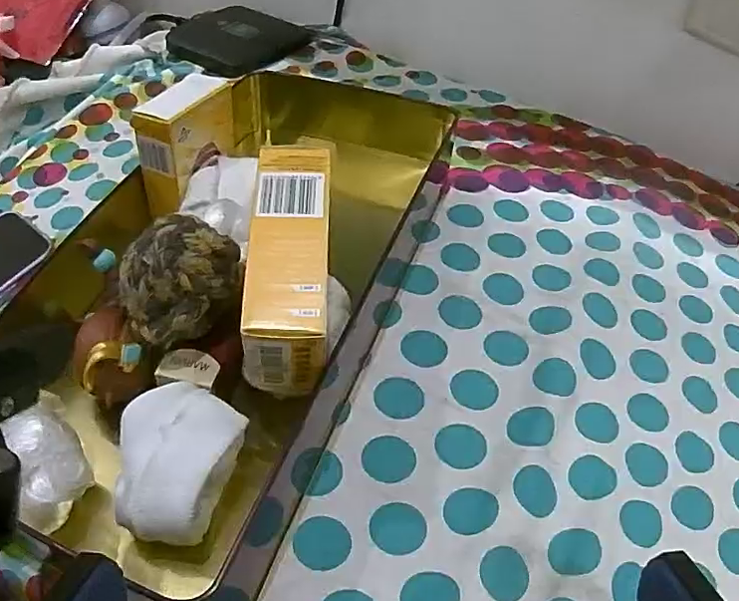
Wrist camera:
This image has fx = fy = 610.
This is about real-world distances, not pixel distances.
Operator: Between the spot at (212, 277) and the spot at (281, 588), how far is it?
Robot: 13.1 cm.
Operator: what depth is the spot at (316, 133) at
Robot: 44.1 cm.
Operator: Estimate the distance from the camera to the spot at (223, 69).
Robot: 52.1 cm.
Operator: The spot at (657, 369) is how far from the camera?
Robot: 32.1 cm.
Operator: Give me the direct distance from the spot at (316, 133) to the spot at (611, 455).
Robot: 30.2 cm.
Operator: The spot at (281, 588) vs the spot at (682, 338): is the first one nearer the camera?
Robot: Yes.
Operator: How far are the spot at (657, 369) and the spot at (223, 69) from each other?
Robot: 43.5 cm.
